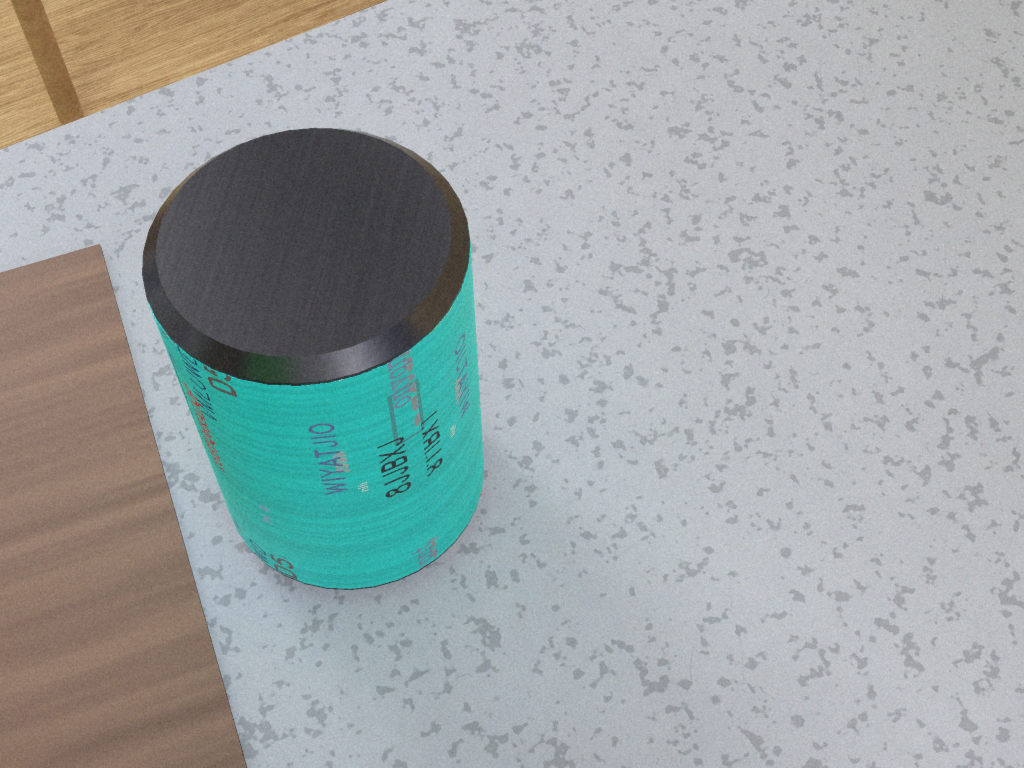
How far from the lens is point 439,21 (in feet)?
1.660

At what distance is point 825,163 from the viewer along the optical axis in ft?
1.525

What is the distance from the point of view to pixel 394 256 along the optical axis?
0.998 feet

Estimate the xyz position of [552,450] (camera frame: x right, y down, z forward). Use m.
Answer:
(0.012, 0.020, 0.404)

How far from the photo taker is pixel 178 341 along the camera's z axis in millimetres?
297

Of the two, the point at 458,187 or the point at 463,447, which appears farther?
the point at 458,187

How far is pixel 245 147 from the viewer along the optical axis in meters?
0.323

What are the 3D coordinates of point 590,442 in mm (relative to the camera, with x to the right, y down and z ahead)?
(23, 17, 405)

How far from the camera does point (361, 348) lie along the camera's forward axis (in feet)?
0.956

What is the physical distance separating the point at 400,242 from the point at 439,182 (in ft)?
0.067

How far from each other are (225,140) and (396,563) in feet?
0.598

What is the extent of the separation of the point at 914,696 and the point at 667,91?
228 mm

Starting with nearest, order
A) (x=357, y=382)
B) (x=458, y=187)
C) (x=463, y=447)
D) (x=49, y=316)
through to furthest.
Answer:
(x=357, y=382), (x=463, y=447), (x=49, y=316), (x=458, y=187)

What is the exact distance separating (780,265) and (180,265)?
0.211 metres

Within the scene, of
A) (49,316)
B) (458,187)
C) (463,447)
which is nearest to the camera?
(463,447)

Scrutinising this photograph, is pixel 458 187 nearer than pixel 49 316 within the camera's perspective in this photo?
No

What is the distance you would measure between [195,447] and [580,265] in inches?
5.26

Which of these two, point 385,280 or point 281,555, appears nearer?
point 385,280

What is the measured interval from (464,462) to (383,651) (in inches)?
2.25

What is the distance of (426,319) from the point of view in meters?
0.297

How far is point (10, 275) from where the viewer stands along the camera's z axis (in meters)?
0.440

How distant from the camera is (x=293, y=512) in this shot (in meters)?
0.341

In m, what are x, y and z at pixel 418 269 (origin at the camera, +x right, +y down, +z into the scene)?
(-0.021, -0.025, 0.302)
